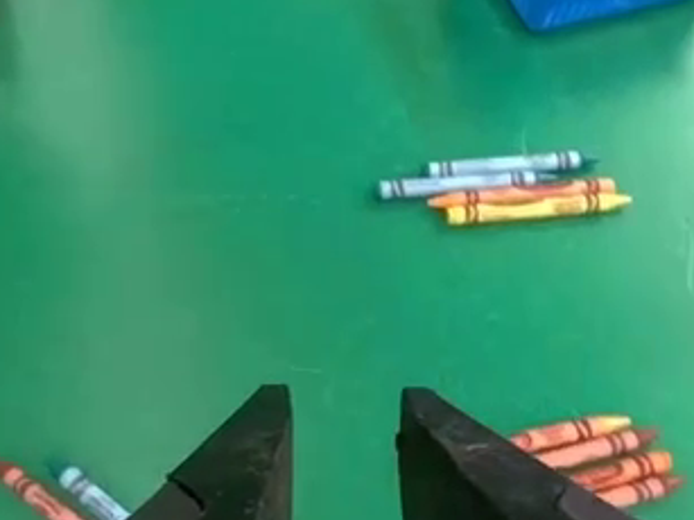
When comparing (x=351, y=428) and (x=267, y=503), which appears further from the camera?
(x=351, y=428)

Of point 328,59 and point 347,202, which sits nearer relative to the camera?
point 347,202

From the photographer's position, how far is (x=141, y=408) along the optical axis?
1.007ft

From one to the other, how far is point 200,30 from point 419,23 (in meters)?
0.13

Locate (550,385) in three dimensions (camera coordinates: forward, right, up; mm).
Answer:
(325, 87, -55)

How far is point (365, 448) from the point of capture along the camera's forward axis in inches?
11.98

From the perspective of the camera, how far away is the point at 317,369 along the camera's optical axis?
0.32 metres

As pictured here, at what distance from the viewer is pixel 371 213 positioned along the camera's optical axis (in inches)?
14.42

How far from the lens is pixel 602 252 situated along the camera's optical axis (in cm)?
36.2

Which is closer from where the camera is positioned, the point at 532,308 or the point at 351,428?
the point at 351,428

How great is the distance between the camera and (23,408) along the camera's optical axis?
302 millimetres

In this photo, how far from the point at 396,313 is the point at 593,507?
26.8 centimetres

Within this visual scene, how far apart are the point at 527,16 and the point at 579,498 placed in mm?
399

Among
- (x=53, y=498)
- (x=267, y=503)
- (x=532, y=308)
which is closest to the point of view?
(x=267, y=503)

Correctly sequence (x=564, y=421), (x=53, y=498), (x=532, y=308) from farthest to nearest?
(x=532, y=308) → (x=564, y=421) → (x=53, y=498)

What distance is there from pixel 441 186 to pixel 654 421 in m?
0.14

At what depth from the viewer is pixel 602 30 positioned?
0.44 metres

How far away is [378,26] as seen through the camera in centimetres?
43.5

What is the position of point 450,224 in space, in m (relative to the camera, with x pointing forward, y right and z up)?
(0.365, 0.049, 0.017)

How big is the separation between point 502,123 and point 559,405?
15.7 centimetres

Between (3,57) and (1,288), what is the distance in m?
0.15

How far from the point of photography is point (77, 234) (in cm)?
35.0

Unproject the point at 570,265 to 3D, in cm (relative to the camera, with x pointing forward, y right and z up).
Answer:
(35.7, 10.5, -0.3)
